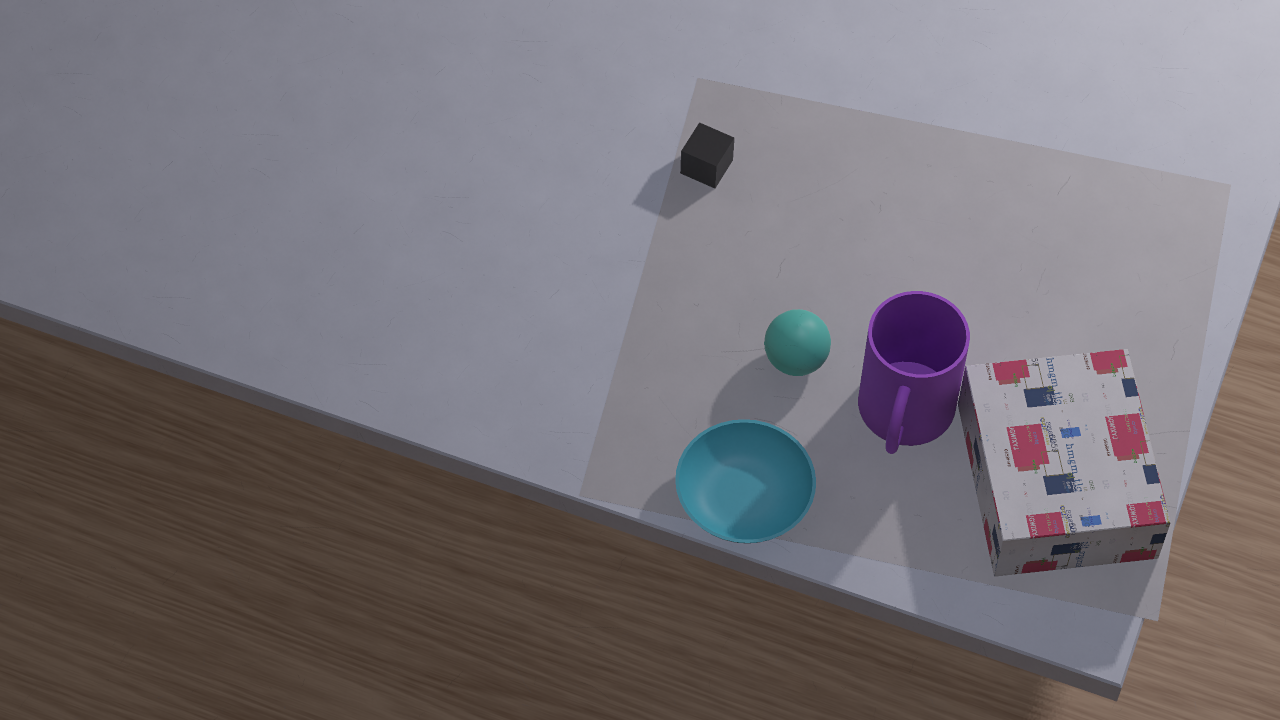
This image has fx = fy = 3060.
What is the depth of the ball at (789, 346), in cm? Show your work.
Real size: about 5.5 cm
Edge pixels: (768, 357), (826, 328)
Size in pixels = sqrt((826 - 768)^2 + (357 - 328)^2) = 65 px
Distance = focal length * real size / size in pixels = 3060 * 5.5 / 65 = 258.9 cm
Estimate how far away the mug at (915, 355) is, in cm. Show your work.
Real size: about 13.3 cm
Edge pixels: (902, 444), (925, 292)
Size in pixels = sqrt((925 - 902)^2 + (444 - 292)^2) = 154 px
Distance = focal length * real size / size in pixels = 3060 * 13.3 / 154 = 264.3 cm
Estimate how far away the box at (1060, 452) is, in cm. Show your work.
Real size: about 17.8 cm
Edge pixels: (1041, 358), (1085, 566)
Size in pixels = sqrt((1085 - 1041)^2 + (566 - 358)^2) = 213 px
Distance = focal length * real size / size in pixels = 3060 * 17.8 / 213 = 255.7 cm
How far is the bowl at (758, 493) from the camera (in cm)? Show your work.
Real size: about 11.2 cm
Edge pixels: (699, 434), (792, 527)
Size in pixels = sqrt((792 - 699)^2 + (527 - 434)^2) = 132 px
Distance = focal length * real size / size in pixels = 3060 * 11.2 / 132 = 259.6 cm
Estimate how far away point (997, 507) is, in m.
2.475
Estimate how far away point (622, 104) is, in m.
2.757
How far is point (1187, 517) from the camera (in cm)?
339.2
